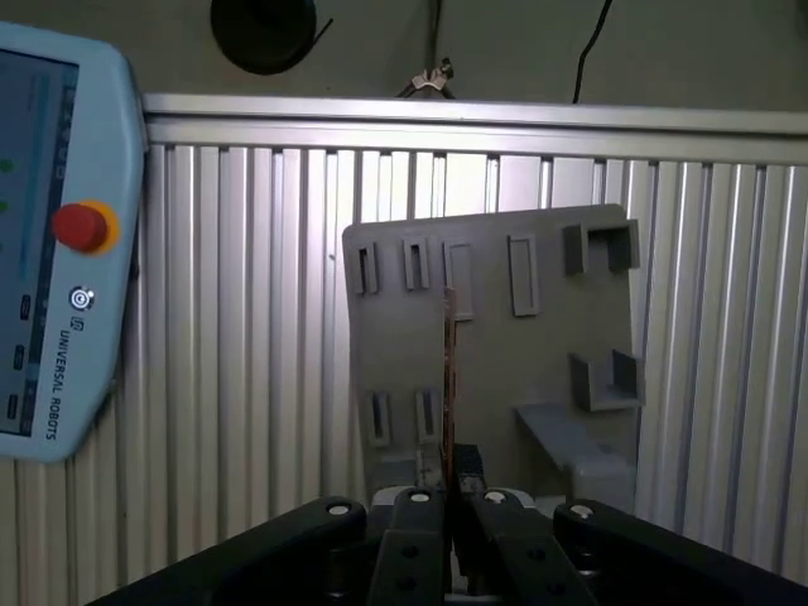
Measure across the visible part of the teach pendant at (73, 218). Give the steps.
Actual size ≈ 28.3 cm
Opposite edges: (73, 37), (73, 452)
Apparent size = 452 - 37 = 415 px
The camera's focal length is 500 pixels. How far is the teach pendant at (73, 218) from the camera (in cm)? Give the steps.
Distance = focal length × actual size / apparent size = 500 × 28.3 / 415 = 34.1 cm
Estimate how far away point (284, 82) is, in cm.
113.7
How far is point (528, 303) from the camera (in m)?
0.359
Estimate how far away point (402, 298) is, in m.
0.364
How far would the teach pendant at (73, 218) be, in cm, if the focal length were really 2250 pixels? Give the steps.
Distance = focal length × actual size / apparent size = 2250 × 28.3 / 415 = 153.4 cm
